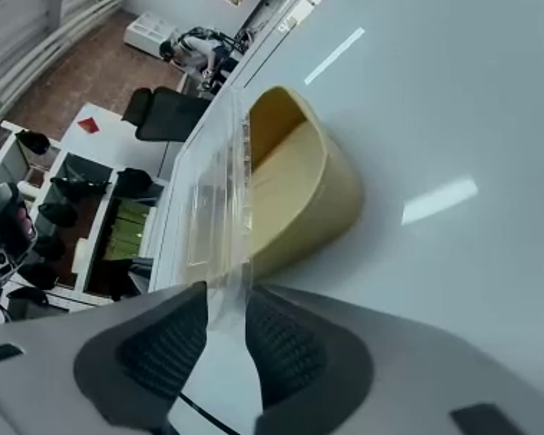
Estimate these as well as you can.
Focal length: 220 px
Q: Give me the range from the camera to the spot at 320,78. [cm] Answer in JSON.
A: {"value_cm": 17.5}
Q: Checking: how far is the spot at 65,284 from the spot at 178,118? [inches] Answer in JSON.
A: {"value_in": 55.1}
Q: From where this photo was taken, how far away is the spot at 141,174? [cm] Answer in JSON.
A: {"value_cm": 140.4}
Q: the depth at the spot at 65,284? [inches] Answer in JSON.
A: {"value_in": 39.7}
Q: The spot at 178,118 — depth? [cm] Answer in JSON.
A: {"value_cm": 133.0}
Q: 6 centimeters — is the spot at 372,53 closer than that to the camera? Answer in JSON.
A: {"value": false}
